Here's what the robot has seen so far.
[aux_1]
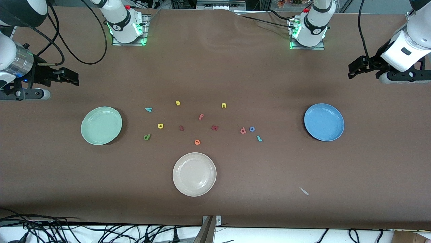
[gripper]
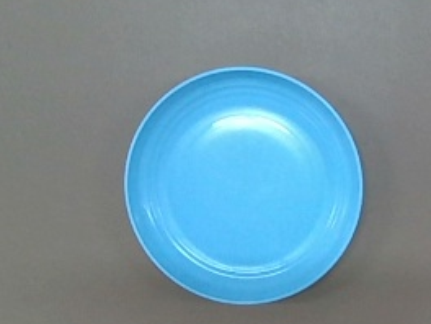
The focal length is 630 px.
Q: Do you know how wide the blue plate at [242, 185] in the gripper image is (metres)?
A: The blue plate at [242, 185] in the gripper image: about 0.198m.
